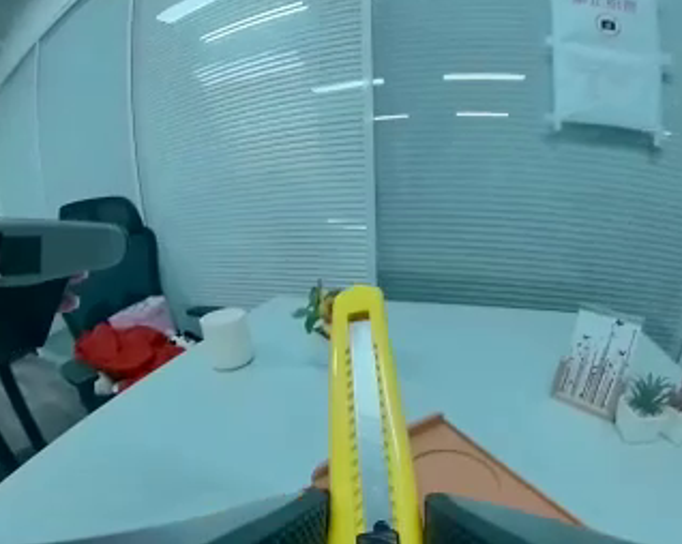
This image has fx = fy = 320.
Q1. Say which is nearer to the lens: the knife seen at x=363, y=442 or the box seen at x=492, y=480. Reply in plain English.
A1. Of the knife seen at x=363, y=442 and the box seen at x=492, y=480, nearest the camera position is the knife.

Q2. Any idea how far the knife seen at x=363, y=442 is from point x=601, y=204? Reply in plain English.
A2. In the real scene, the knife seen at x=363, y=442 and point x=601, y=204 are separated by 0.999 m, point to point.

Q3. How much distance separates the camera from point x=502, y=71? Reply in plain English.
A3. The estimated depth of point x=502, y=71 from the camera is 0.790 m.

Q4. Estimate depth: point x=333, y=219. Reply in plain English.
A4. The distance between the lens and point x=333, y=219 is 1.088 m.

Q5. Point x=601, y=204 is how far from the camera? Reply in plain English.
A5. Looking through the camera, point x=601, y=204 is about 0.751 m away.

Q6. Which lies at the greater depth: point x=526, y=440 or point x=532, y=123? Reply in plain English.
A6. Given point x=526, y=440 and point x=532, y=123, the farther one from the lens is point x=532, y=123.

